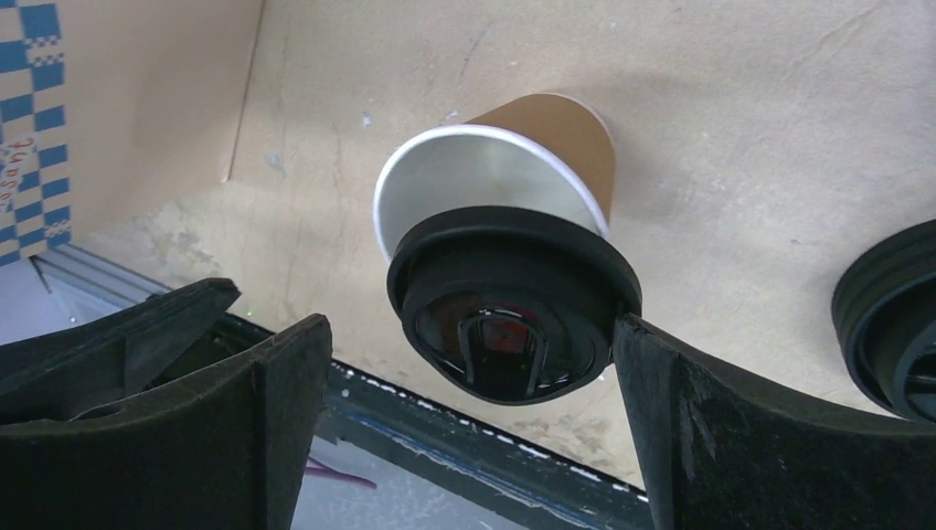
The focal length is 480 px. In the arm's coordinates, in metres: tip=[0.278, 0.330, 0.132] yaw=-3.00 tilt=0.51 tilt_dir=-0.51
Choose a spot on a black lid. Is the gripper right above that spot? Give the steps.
Black lid: pixel (511, 287)
Where the gripper would land: (471, 321)
Error right in the picture ≈ 0.014 m
Error up in the picture ≈ 0.017 m
Picture right, in the arm's axes = (cos(yaw), sin(yaw)) = (cos(-3.00), sin(-3.00)) = (-0.990, -0.141)
Picture up, in the arm's axes = (-sin(yaw), cos(yaw)) = (0.141, -0.990)
Move = error right * picture right + error up * picture up = 0.014 * (-0.990, -0.141) + 0.017 * (0.141, -0.990) = (-0.011, -0.019) m
Goal = tip + move = (0.278, 0.330) + (-0.011, -0.019) = (0.267, 0.311) m
Distance to move = sqrt((-0.011)^2 + (-0.019)^2) = 0.022 m
Lined up (within 0.02 m)? 0.022 >= 0.02, so no
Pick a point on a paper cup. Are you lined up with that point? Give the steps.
Paper cup: pixel (518, 140)
Where the gripper would land: (471, 321)
Error right in the picture ≈ 0.003 m
Error up in the picture ≈ 0.049 m
Picture right, in the arm's axes = (cos(yaw), sin(yaw)) = (cos(-3.00), sin(-3.00)) = (-0.990, -0.141)
Picture up, in the arm's axes = (-sin(yaw), cos(yaw)) = (0.141, -0.990)
Move = error right * picture right + error up * picture up = 0.003 * (-0.990, -0.141) + 0.049 * (0.141, -0.990) = (0.004, -0.049) m
Goal = tip + move = (0.278, 0.330) + (0.004, -0.049) = (0.282, 0.281) m
Distance to move = sqrt(0.004^2 + (-0.049)^2) = 0.049 m
Lined up (within 0.02 m)? 0.049 >= 0.02, so no
